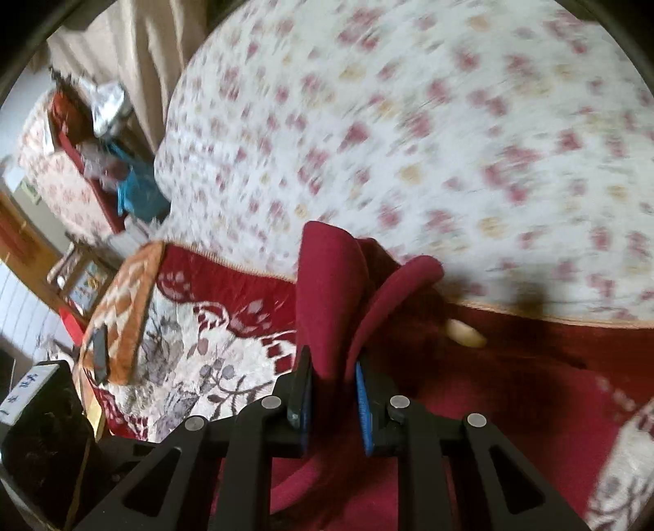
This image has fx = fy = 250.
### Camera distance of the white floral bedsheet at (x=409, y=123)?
22.1 centimetres

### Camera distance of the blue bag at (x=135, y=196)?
69.6 centimetres

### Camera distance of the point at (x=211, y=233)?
53.0 centimetres

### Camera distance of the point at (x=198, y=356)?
41.7 centimetres

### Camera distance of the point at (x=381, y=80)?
20.6 centimetres

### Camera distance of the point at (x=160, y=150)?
57.2 centimetres

